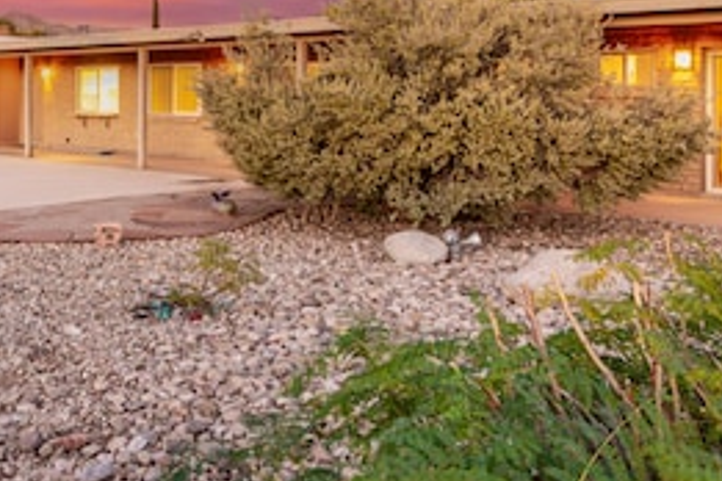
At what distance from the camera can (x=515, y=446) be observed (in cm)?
148

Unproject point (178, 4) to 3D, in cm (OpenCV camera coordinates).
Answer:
(-873, -1131, 4026)

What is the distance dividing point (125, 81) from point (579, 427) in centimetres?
1894

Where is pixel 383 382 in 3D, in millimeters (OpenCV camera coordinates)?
(33, 276, 1800)

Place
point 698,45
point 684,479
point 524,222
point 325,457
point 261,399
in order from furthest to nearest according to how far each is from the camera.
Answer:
point 698,45, point 524,222, point 261,399, point 325,457, point 684,479

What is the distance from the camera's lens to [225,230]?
9.45m

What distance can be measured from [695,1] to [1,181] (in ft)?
34.3

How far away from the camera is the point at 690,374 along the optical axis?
1631mm

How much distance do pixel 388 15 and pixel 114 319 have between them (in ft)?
14.8

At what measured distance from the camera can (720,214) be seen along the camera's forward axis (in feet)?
38.2

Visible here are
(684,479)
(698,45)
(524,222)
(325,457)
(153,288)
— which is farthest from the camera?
(698,45)

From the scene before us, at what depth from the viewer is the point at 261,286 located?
22.9 feet

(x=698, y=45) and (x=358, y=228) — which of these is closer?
(x=358, y=228)

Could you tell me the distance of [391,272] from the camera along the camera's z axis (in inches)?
304

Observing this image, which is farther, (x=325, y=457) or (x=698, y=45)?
(x=698, y=45)

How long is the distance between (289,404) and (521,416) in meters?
2.83

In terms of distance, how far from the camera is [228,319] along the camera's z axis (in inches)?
236

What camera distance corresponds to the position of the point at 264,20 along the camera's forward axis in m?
9.75

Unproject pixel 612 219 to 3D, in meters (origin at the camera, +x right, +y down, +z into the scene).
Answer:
(2.86, -0.29, 10.89)

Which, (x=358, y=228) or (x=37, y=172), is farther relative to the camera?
(x=37, y=172)

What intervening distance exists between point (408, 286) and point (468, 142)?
1.96 metres

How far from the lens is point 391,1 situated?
8.80 metres

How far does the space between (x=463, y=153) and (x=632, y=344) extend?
6616 millimetres
